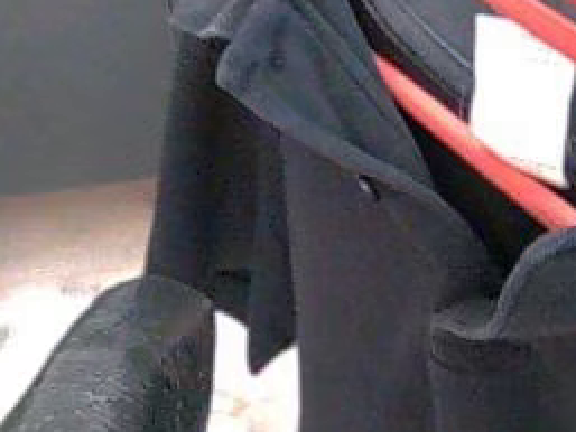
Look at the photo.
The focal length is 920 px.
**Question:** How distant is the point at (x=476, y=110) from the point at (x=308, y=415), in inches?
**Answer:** roughly 9.2 inches

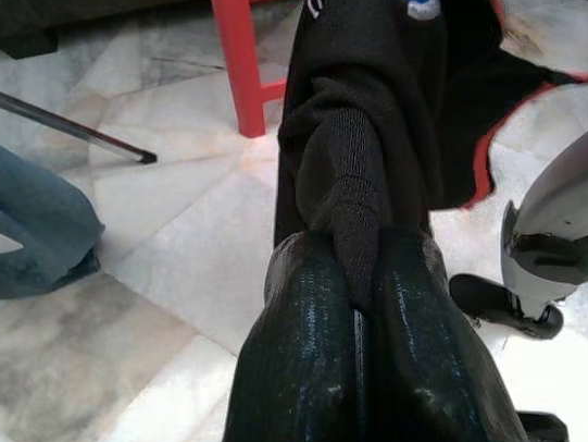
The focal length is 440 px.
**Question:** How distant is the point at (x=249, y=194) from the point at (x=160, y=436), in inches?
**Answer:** roughly 17.5 inches

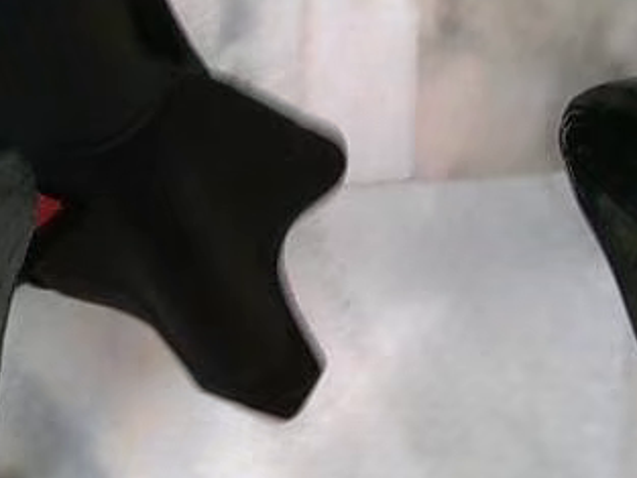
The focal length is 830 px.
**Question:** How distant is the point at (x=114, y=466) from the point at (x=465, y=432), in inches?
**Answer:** roughly 11.8 inches

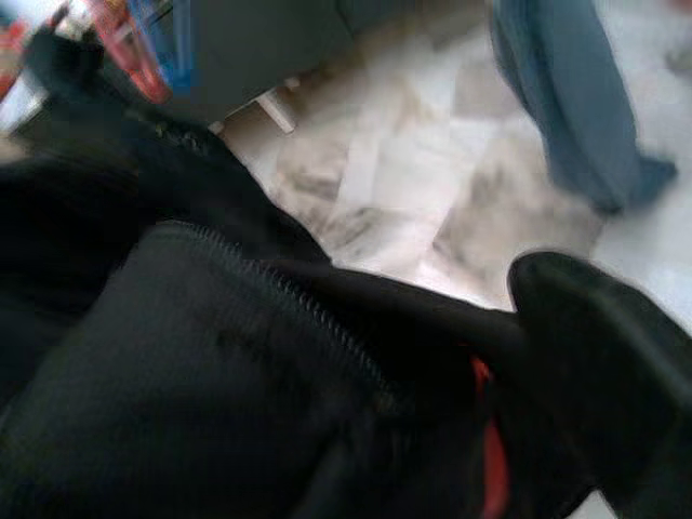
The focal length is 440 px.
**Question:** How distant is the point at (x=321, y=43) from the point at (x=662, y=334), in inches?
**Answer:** roughly 44.6 inches

